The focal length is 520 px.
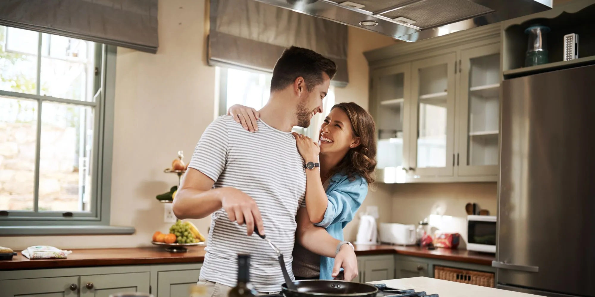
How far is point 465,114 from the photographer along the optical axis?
12.3ft

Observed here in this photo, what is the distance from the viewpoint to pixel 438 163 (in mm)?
3906

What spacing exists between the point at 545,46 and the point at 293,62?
2.18 m

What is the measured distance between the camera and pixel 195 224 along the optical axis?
3477mm

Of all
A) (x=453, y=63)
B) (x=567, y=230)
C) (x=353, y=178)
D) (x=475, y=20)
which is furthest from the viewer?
(x=453, y=63)

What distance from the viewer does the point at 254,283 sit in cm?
153

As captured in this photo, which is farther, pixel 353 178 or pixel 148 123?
pixel 148 123

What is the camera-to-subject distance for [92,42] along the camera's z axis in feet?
10.5

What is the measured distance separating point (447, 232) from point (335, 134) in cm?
234

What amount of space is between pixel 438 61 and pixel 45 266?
9.87 feet

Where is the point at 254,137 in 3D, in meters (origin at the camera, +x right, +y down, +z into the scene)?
(-0.13, -0.03, 1.61)

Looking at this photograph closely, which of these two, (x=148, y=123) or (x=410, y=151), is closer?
(x=148, y=123)

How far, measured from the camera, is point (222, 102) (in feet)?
12.3

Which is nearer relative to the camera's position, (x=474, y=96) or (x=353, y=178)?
(x=353, y=178)

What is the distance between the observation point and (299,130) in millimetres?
4156

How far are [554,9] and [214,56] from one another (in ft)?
7.06

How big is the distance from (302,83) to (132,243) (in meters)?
1.98

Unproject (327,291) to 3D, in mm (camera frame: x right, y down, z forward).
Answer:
(78, 370, 1340)

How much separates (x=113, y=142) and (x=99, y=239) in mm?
606

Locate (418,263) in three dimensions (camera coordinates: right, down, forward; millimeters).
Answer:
(839, 800, 3621)

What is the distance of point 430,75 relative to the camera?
408 centimetres

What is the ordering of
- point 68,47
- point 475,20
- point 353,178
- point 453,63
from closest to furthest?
point 475,20, point 353,178, point 68,47, point 453,63

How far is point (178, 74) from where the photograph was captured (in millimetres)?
3469
